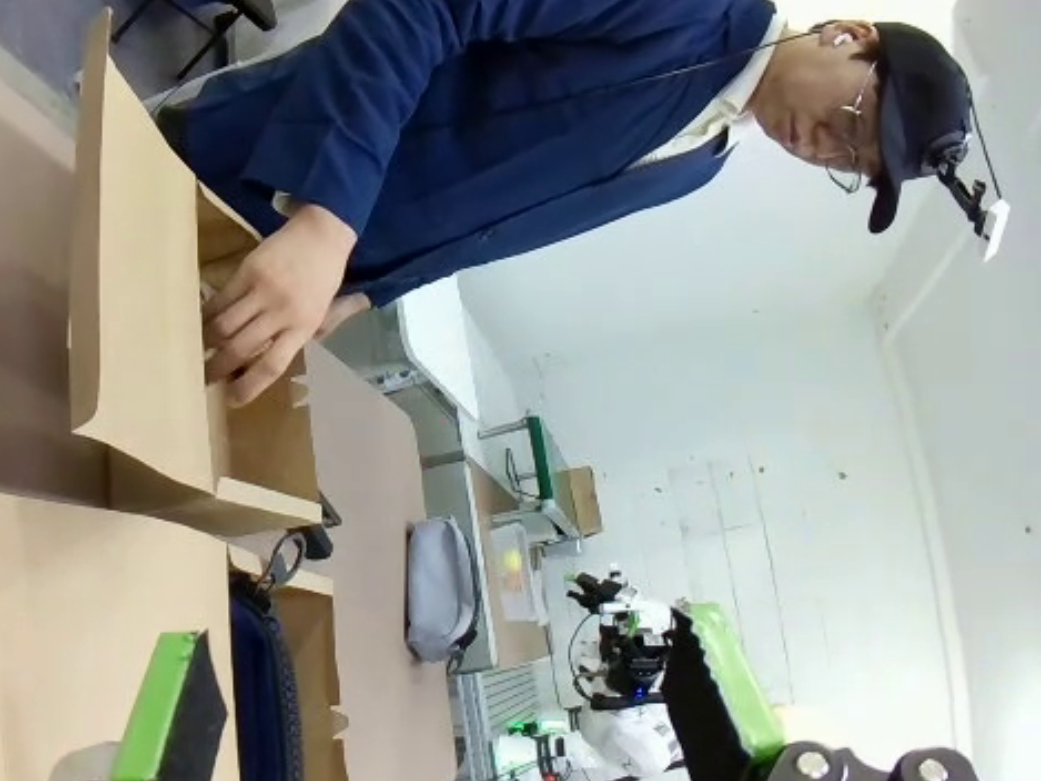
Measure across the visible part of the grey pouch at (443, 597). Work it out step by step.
Physical size ~ 21.3 cm
Endpoints: (443, 518), (443, 660)
Size in the image = 660 - 518 = 142 px
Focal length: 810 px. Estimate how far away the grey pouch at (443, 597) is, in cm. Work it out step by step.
Depth = focal length * physical size / size in the image = 810 * 21.3 / 142 = 121.5 cm
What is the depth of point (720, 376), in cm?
374.6
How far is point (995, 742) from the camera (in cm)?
262.0
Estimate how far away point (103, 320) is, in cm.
36.2
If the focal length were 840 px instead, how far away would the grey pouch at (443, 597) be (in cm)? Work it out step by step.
Depth = focal length * physical size / size in the image = 840 * 21.3 / 142 = 126.0 cm
